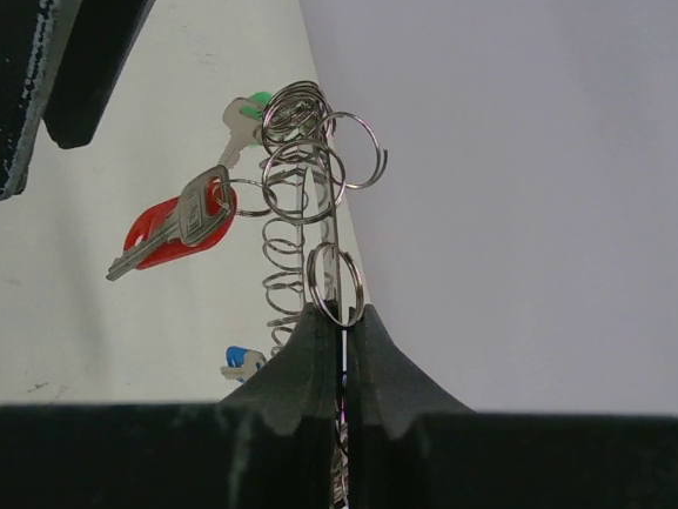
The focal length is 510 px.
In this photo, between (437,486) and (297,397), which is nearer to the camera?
(437,486)

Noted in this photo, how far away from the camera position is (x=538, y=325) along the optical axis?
65.3cm

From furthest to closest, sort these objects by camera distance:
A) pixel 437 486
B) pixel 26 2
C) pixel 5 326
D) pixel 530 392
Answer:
pixel 530 392 → pixel 5 326 → pixel 26 2 → pixel 437 486

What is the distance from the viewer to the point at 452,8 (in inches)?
26.99

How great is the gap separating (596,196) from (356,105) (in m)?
0.362

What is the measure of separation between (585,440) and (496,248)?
674mm

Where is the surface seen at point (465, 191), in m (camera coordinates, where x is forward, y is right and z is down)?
(0.692, 0.174, -0.087)

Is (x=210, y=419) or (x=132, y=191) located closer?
(x=210, y=419)

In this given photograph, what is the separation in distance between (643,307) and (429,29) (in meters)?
0.458

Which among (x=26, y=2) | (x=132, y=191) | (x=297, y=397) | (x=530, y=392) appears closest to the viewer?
(x=297, y=397)

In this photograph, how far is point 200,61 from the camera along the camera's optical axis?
0.592 m

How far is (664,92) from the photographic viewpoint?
1.887 ft

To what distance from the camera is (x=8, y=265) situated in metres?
0.372

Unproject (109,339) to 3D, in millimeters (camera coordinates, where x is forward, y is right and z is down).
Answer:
(419, -188, 70)

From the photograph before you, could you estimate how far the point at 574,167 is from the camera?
624 millimetres

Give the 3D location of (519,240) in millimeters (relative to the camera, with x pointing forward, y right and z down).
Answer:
(659, 237, -18)

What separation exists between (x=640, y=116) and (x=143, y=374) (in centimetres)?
60.6

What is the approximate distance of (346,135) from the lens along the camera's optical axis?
30.66 inches

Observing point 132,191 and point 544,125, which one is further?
point 544,125

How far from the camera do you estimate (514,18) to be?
0.648 meters

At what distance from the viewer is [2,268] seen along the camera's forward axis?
1.209 feet

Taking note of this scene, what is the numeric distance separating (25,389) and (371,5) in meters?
0.661

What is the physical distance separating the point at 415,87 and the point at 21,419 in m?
0.741
